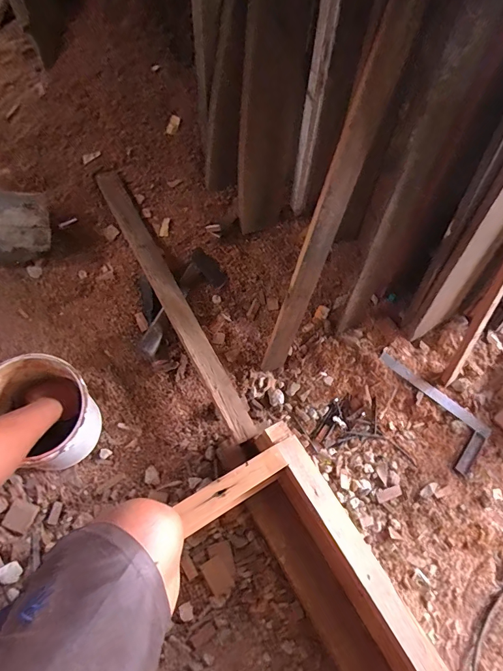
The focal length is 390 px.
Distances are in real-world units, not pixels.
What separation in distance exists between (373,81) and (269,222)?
43.6cm

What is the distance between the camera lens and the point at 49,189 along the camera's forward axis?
94.2 cm

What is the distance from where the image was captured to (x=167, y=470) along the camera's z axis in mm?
785

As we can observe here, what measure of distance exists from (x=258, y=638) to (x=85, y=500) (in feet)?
1.360

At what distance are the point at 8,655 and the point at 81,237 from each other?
800 mm

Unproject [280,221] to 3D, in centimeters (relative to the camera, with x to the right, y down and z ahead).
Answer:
(7.4, -29.3, 102.0)

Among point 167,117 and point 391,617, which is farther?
point 167,117

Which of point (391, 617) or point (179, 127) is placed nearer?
point (391, 617)

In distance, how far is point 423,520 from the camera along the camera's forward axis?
2.693ft

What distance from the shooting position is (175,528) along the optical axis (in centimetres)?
51.8

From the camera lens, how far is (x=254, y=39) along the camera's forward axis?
0.778 meters

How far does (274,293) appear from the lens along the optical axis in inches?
38.53

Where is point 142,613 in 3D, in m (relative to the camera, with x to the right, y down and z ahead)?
(-0.135, 0.342, 0.455)

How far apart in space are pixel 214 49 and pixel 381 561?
1.086m

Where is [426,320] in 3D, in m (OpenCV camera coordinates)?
(0.424, -0.035, 0.964)

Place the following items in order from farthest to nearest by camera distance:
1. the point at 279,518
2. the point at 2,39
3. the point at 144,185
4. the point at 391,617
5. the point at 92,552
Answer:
the point at 2,39
the point at 144,185
the point at 279,518
the point at 391,617
the point at 92,552

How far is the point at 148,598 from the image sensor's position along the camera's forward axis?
1.524 feet

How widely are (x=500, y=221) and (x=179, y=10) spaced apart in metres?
0.791

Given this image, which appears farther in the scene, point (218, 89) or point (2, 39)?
point (2, 39)

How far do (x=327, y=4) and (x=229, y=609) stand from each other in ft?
3.655

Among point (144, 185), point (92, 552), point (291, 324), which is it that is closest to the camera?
point (92, 552)

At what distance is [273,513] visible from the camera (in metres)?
0.755

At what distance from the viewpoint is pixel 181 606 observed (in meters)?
0.676
